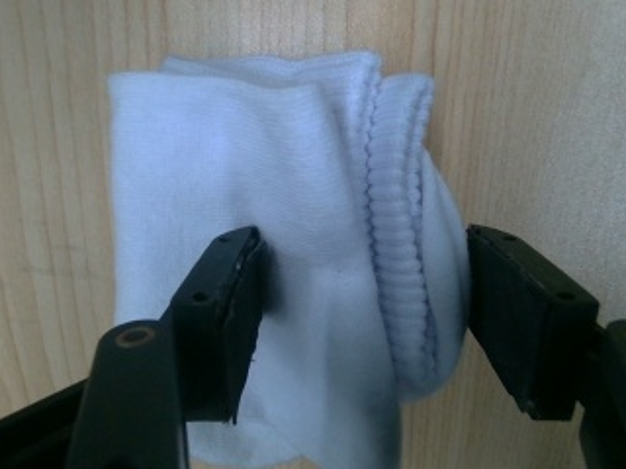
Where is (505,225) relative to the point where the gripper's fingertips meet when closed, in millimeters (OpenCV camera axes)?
(42, -10, 1)

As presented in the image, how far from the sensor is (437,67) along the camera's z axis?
10.8 centimetres

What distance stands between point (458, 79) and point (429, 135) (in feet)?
0.051

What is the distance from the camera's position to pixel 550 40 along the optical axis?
0.338ft

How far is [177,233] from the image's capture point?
9.6cm

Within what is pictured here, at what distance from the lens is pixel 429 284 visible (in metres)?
0.086

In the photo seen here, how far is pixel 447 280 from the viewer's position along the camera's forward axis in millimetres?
87

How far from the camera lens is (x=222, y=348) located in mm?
67

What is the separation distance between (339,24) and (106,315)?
113 mm

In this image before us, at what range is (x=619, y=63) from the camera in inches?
4.02

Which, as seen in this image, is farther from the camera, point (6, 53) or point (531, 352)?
point (6, 53)

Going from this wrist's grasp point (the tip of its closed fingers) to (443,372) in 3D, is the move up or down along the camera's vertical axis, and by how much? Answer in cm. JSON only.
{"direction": "down", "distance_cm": 2.1}

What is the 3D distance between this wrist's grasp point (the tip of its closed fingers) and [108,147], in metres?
0.079

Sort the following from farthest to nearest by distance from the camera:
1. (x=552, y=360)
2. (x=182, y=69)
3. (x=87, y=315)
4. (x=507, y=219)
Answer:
(x=87, y=315), (x=507, y=219), (x=182, y=69), (x=552, y=360)

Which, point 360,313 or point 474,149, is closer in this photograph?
point 360,313

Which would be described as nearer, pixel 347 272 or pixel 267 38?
pixel 347 272

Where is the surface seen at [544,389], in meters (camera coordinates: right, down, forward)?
(0.039, 0.026, 0.071)

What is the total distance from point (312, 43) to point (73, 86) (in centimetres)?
7.0

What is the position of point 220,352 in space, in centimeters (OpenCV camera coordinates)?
(-1.5, 1.9, 6.7)

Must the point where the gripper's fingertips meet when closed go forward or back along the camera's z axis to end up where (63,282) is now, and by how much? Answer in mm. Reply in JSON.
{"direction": "forward", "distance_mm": 24}

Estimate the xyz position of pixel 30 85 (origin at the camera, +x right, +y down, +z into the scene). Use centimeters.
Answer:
(-8.3, -4.4, 12.4)

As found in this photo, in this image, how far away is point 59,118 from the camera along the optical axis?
4.92 inches

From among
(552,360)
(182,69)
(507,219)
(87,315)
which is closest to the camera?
(552,360)

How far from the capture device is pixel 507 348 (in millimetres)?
79

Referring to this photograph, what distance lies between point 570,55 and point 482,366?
0.286ft

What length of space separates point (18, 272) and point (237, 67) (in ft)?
0.327

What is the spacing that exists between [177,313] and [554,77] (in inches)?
4.09
